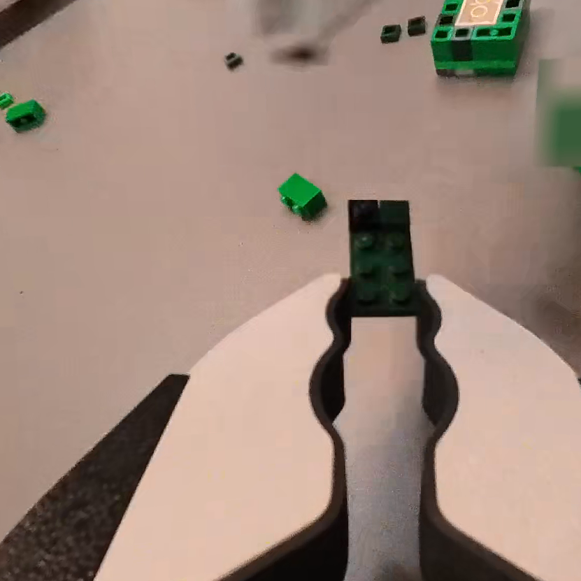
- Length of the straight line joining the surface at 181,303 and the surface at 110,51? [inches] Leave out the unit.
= 7.6
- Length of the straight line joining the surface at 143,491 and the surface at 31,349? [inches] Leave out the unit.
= 6.9
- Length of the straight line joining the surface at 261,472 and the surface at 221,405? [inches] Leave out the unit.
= 0.6
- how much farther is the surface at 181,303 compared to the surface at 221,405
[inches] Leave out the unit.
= 5.0
